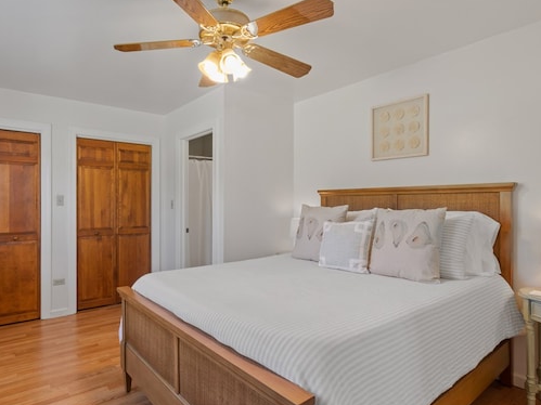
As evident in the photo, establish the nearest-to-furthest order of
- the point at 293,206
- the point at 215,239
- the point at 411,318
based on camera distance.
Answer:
1. the point at 411,318
2. the point at 215,239
3. the point at 293,206

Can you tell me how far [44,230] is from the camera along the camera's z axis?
11.2ft

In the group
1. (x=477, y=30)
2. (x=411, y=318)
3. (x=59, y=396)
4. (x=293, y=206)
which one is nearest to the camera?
(x=411, y=318)

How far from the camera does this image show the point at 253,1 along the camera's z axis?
6.33 feet

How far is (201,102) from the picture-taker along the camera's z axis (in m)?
3.61

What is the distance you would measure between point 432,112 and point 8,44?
325cm

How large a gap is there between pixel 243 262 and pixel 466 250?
1.54 m

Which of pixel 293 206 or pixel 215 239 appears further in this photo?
pixel 293 206

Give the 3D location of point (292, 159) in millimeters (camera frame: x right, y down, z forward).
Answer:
(235, -491, 3915)

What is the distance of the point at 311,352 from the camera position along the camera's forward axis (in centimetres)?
111

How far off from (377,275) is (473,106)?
1.47m

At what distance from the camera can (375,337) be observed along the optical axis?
1.28 meters

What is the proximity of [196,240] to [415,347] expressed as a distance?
11.0ft

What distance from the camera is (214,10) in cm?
174

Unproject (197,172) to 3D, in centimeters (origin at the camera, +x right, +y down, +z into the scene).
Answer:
(-98, -40, 444)

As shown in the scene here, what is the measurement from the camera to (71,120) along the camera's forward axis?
3573mm

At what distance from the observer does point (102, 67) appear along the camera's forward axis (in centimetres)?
273

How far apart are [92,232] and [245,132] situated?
211 cm

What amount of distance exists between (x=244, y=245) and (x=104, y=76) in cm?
206

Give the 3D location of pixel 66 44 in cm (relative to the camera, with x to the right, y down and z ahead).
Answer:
(-147, -114, 232)

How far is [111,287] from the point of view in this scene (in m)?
3.88

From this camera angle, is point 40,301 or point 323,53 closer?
point 323,53

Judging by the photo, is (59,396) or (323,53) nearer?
(59,396)
